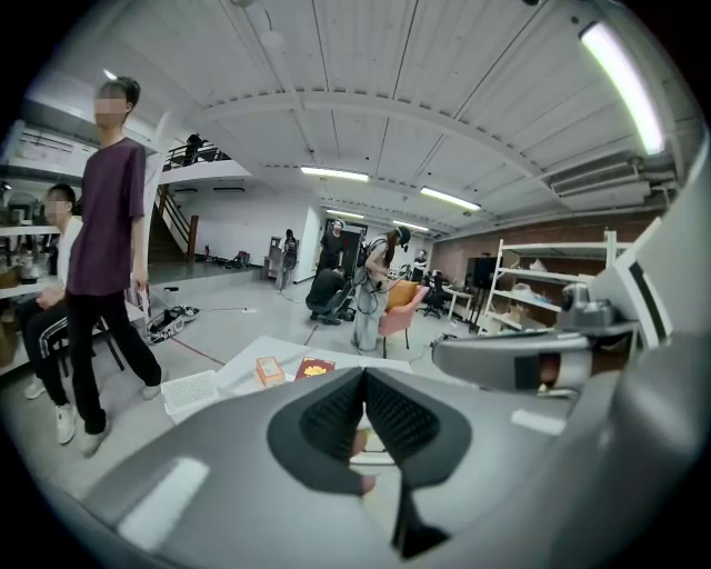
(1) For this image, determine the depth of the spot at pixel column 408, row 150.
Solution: 2.13 m.
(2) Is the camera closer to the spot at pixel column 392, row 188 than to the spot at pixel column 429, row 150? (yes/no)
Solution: No.
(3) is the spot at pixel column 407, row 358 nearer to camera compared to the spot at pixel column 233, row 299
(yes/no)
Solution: Yes.
